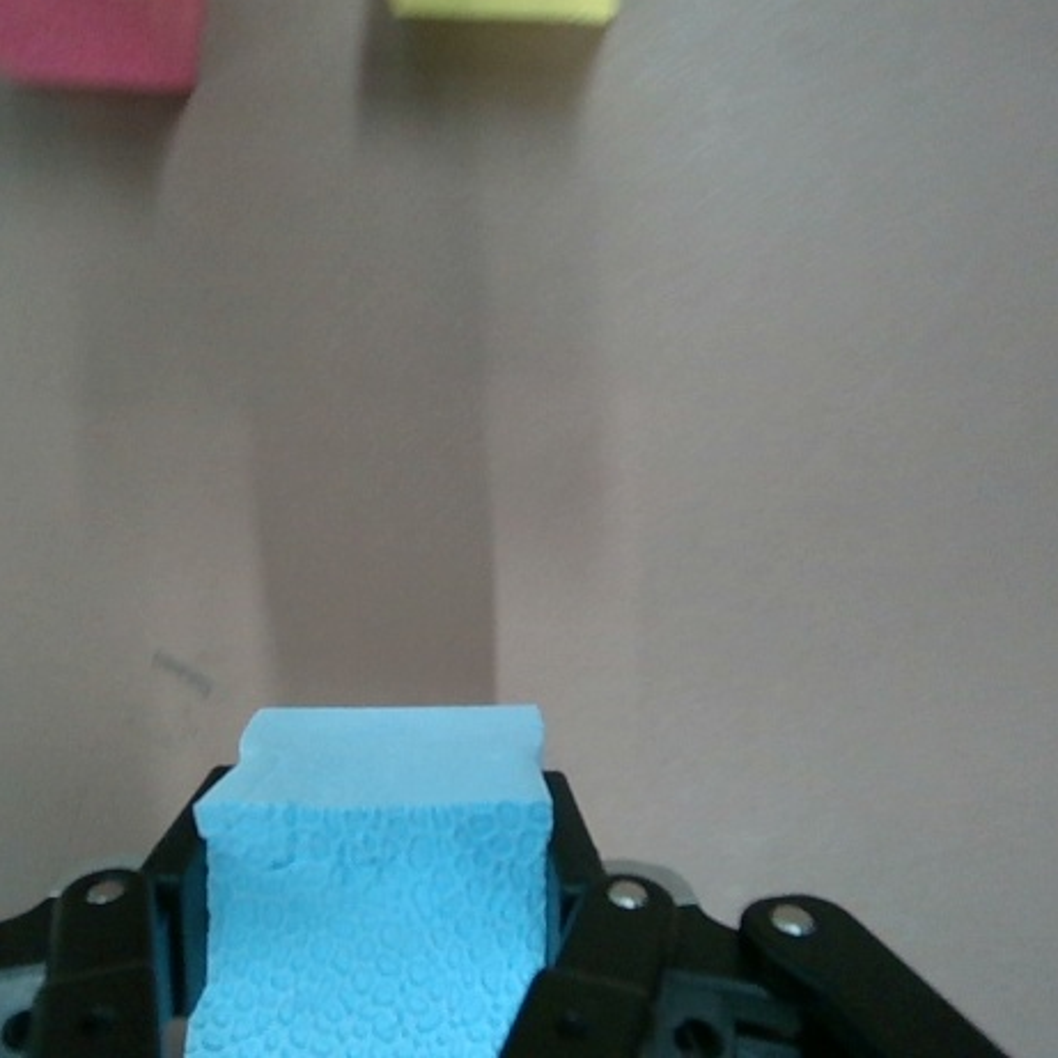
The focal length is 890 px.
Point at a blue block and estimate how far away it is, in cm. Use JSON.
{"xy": [368, 887], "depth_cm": 13.0}
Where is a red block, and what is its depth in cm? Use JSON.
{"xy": [47, 17], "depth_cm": 21.7}
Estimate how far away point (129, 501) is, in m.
0.26
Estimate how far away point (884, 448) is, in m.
0.23
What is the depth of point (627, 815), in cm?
24.4
